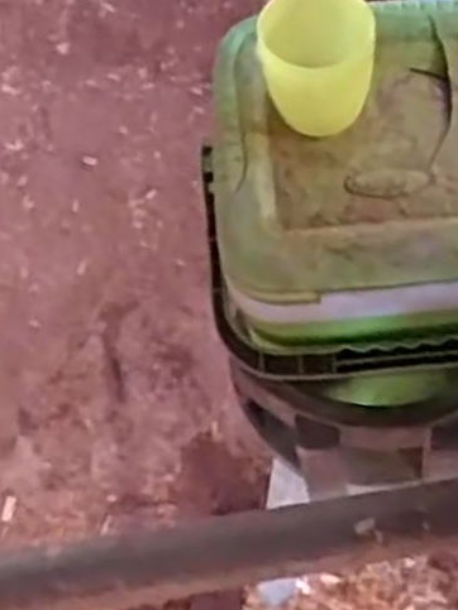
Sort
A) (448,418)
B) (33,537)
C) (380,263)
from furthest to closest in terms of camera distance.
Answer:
(33,537) → (448,418) → (380,263)

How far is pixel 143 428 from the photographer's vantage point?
5.220 ft

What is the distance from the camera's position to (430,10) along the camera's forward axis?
0.79 meters

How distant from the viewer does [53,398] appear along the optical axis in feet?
5.43

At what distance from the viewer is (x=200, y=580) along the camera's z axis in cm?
70.9

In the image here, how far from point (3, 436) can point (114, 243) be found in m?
0.39

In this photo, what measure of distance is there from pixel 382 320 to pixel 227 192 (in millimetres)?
164

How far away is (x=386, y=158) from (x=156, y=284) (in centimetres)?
103.2

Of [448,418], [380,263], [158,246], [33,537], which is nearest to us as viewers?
[380,263]

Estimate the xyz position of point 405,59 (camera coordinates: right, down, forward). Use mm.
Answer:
(149, -207, 793)

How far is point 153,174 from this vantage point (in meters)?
1.87

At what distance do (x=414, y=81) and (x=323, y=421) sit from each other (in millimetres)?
303

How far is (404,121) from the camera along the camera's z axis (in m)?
0.76

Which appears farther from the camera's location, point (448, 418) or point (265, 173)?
point (448, 418)

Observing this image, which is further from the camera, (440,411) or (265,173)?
(440,411)

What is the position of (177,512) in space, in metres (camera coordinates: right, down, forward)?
(-0.073, 0.309, 1.546)

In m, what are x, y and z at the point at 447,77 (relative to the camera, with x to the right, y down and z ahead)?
(0.183, -0.191, 0.784)

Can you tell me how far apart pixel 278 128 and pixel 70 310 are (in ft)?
3.45

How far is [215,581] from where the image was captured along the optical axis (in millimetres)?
709

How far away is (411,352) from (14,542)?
0.92 metres

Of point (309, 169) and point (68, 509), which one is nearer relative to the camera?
point (309, 169)

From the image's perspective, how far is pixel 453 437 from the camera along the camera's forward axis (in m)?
0.84

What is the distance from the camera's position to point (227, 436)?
1612 millimetres
